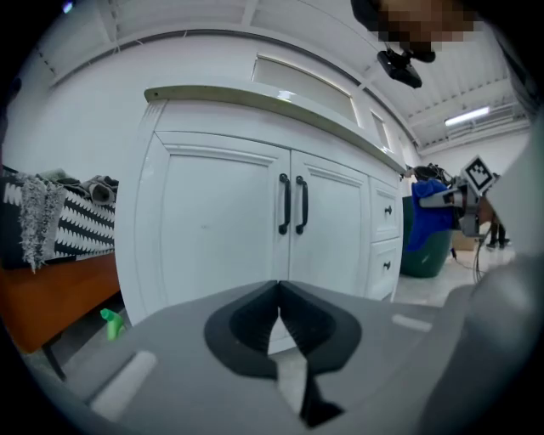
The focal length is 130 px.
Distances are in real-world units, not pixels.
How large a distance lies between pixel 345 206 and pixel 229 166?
0.977ft

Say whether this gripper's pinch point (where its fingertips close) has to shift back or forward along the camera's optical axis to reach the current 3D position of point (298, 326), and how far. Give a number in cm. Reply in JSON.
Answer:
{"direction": "back", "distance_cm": 3.4}

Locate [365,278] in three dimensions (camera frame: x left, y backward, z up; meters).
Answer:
(-0.292, -0.340, -0.199)

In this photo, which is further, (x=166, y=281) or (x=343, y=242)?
(x=343, y=242)

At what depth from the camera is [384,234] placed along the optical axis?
1.279 feet

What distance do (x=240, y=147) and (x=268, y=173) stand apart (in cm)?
7.6

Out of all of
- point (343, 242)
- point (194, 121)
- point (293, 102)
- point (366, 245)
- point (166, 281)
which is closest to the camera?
point (166, 281)

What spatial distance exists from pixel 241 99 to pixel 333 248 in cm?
40.3

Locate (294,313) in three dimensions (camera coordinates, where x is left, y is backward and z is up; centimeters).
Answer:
(-1.5, -8.1, -7.1)

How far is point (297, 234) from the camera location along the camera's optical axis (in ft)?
0.850

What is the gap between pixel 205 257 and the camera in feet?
0.652

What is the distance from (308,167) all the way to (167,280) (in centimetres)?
36.4

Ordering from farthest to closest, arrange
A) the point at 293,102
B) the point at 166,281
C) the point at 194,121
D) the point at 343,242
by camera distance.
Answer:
the point at 343,242 > the point at 293,102 > the point at 194,121 > the point at 166,281

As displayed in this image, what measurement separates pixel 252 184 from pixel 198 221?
0.380 feet

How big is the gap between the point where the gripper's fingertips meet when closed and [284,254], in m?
0.140

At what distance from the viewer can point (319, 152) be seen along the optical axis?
0.961 ft

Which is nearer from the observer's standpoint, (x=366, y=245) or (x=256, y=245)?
(x=256, y=245)

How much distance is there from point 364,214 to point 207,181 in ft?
1.379

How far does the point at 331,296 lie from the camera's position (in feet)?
0.231

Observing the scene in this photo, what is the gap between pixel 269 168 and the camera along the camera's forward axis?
24.8 centimetres

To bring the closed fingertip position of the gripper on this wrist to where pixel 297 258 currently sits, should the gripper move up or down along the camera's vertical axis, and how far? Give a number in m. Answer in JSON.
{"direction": "down", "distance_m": 0.034}

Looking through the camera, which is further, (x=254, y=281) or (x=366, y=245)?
(x=366, y=245)

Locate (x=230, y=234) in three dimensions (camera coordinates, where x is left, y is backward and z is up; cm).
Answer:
(7.7, -21.6, -3.0)

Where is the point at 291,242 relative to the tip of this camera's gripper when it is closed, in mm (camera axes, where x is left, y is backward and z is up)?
(-25, -144, 2)

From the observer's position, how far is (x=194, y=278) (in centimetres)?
18.9

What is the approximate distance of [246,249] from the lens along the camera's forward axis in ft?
0.735

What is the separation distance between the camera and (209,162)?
0.207 meters
